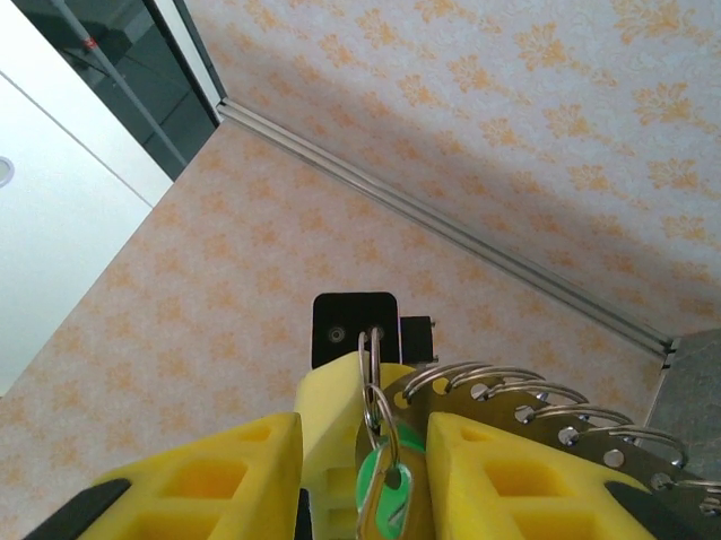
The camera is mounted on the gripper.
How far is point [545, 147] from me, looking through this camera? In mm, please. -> roughly 532 millimetres
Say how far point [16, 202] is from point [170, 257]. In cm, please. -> roughly 147.5 centimetres
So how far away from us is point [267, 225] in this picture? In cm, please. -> roughly 85.3 centimetres
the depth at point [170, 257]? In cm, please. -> roughly 83.8 centimetres
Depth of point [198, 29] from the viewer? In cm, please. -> roughly 74.0 centimetres
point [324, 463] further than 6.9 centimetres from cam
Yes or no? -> yes
